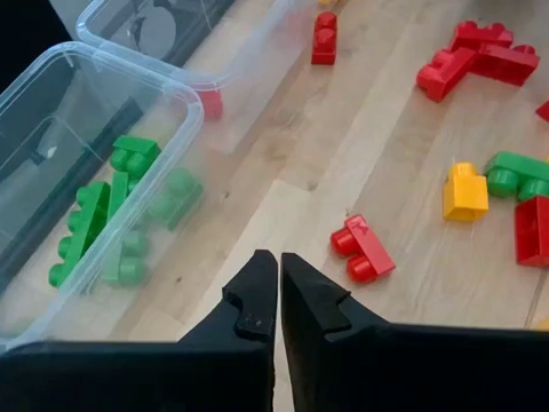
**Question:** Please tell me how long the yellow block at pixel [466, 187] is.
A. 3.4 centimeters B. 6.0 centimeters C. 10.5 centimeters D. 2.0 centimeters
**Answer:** B. 6.0 centimeters

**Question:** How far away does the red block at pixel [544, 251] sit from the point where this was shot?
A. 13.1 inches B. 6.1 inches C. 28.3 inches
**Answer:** A. 13.1 inches

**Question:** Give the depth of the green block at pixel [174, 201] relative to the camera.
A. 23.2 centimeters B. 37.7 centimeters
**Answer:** B. 37.7 centimeters

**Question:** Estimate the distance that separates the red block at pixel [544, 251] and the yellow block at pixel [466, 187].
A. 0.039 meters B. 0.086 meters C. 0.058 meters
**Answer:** B. 0.086 meters

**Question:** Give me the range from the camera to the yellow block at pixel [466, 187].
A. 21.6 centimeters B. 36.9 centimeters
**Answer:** B. 36.9 centimeters

